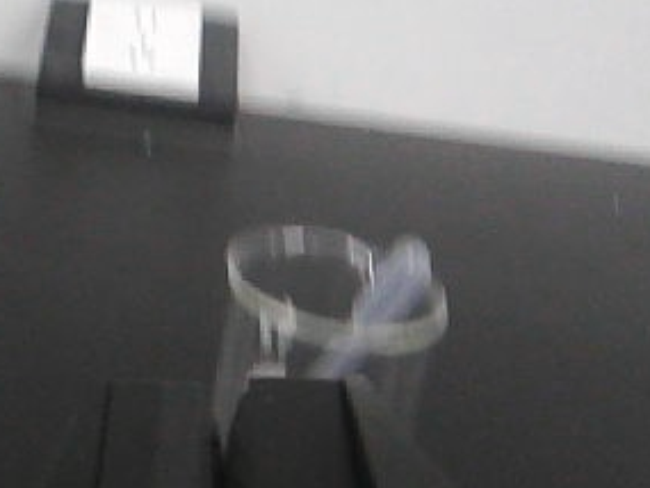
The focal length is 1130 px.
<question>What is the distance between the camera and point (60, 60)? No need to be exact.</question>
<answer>~79 centimetres</answer>
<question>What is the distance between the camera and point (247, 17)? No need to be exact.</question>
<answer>~87 centimetres</answer>
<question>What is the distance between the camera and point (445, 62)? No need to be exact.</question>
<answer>~91 centimetres</answer>
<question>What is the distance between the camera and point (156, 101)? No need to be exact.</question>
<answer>~80 centimetres</answer>
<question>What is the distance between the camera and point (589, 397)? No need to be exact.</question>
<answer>~56 centimetres</answer>
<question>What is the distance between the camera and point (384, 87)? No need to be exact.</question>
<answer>~91 centimetres</answer>
